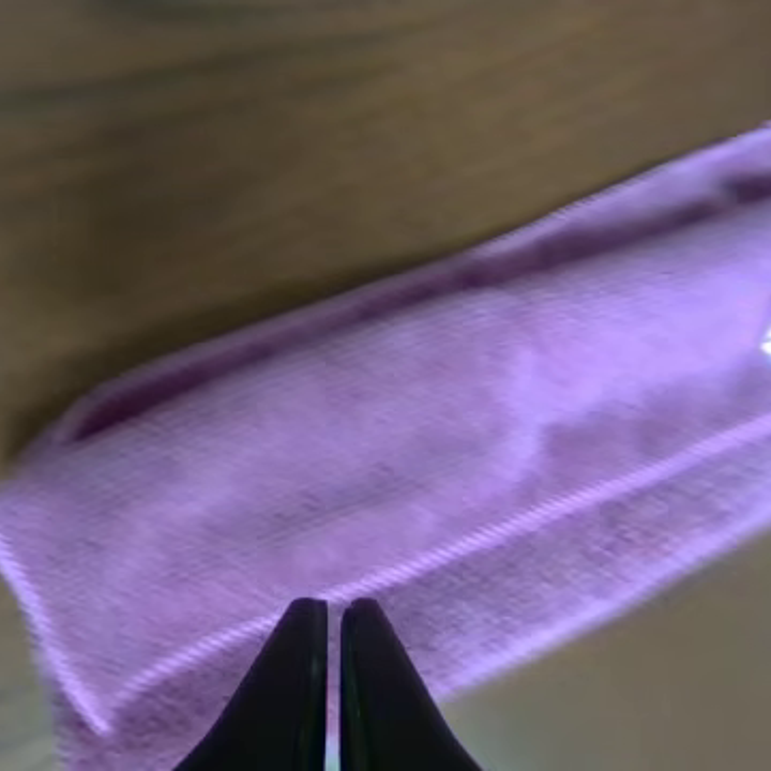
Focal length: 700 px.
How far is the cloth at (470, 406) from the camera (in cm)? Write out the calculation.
Physical size ≈ 11.7 cm
Opposite edges: (418, 271), (562, 641)
Apparent size = √((562 − 418)² + (641 − 271)²) = 397 px
Depth = focal length × physical size / apparent size = 700 × 11.7 / 397 = 20.6 cm
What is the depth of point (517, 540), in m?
0.201
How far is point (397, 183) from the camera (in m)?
0.218
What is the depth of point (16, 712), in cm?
18.6
